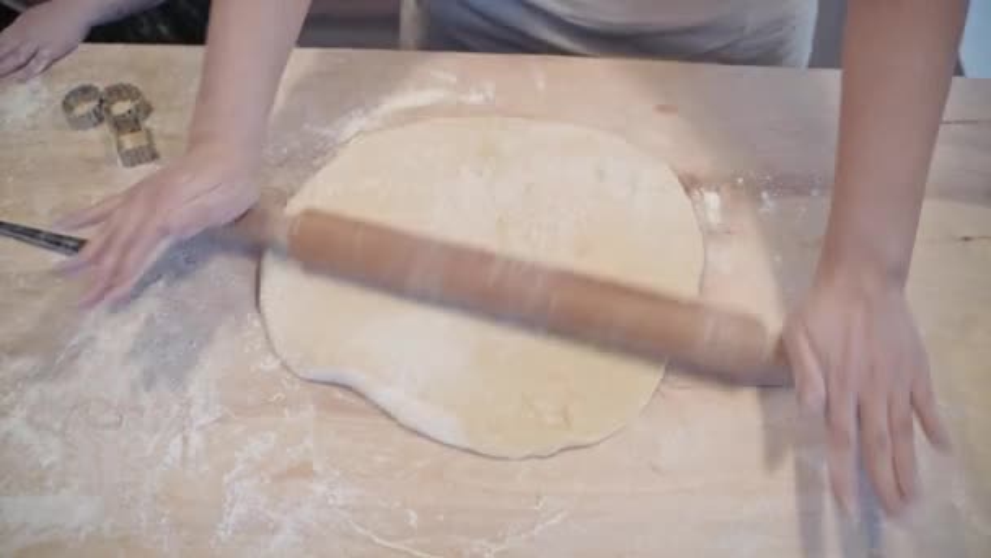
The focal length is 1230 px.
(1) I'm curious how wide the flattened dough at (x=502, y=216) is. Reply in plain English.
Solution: That'd be about 12.9 inches.
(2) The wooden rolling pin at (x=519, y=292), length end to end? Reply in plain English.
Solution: Around 15.5 inches, longest side.
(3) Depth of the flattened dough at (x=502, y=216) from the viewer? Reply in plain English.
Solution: It's roughly 36.8 inches from the lens.
